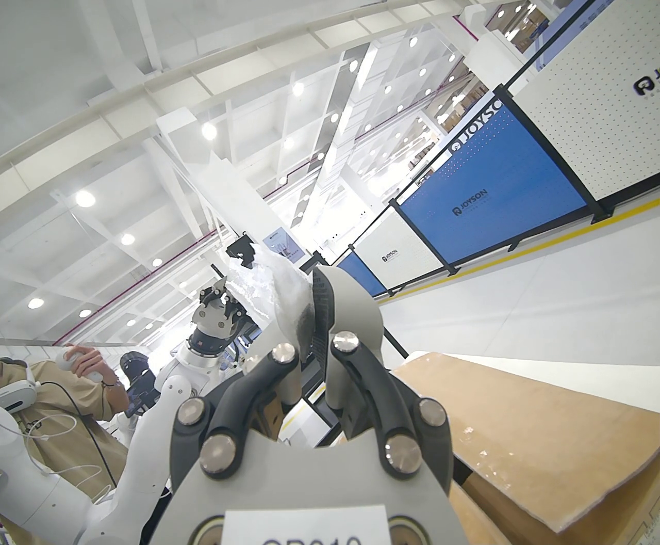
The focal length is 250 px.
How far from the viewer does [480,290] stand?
211.5cm

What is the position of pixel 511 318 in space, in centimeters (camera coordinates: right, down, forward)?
(122.8, 27.9, 155.5)

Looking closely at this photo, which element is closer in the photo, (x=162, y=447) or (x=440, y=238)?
(x=162, y=447)

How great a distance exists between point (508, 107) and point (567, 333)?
5.108 feet

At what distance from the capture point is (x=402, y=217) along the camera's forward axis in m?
2.84

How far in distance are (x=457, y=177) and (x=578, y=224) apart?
98.0 centimetres

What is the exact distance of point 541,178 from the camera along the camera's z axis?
5.781 ft

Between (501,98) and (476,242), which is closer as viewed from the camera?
(501,98)

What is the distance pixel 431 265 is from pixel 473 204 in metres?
0.91

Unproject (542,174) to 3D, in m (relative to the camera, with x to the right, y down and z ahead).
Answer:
(1.667, -0.747, 1.741)

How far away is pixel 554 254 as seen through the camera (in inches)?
68.06

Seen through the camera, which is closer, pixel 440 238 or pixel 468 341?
pixel 468 341

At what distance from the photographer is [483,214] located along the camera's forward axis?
87.86 inches

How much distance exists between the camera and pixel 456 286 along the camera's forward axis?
2.56 m

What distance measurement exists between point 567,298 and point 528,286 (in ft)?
1.22

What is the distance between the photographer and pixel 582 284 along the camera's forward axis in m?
1.30

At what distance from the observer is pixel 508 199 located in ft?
6.63

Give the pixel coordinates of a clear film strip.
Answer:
[268,279]
